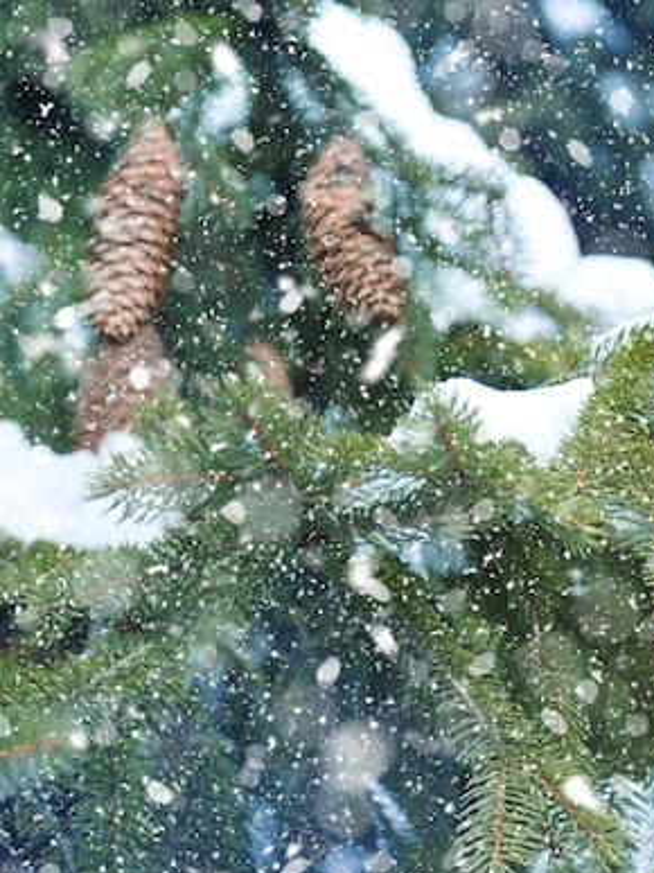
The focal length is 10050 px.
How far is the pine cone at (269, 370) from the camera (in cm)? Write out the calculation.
Edge pixels: (256, 341), (289, 399)
Actual size ≈ 3.2 cm
Size in pixels = √((289 − 256)² + (399 − 341)²) = 67 px
Depth = focal length × actual size / size in pixels = 10050 × 3.2 / 67 = 480.0 cm
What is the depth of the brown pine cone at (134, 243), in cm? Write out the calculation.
Edge pixels: (155, 117), (114, 343)
Actual size ≈ 10.7 cm
Size in pixels = √((155 − 114)² + (343 − 117)²) = 230 px
Depth = focal length × actual size / size in pixels = 10050 × 10.7 / 230 = 467.5 cm
